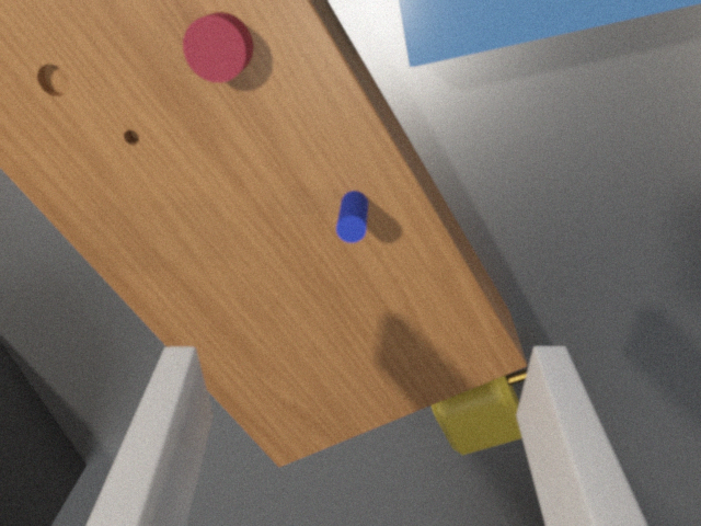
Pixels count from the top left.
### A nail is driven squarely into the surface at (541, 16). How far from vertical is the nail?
0°.

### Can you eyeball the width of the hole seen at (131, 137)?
0.5 cm.

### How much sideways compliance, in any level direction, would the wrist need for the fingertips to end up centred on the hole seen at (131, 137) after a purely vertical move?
7.5 cm.

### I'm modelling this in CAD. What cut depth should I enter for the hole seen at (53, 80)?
0.4 cm.

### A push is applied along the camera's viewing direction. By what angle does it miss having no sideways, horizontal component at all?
29°.

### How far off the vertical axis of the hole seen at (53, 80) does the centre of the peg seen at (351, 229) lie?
9.0 cm.

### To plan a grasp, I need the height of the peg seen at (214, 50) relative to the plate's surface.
0.9 cm.

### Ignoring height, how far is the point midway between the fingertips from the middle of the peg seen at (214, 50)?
6.7 cm.

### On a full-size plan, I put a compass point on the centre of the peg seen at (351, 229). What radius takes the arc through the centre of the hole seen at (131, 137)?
6.7 cm.

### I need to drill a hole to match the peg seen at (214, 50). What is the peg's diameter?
1.6 cm.

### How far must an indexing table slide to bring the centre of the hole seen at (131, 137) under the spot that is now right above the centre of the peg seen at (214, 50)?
3.9 cm.

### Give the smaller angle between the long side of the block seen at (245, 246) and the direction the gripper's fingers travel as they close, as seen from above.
59°.

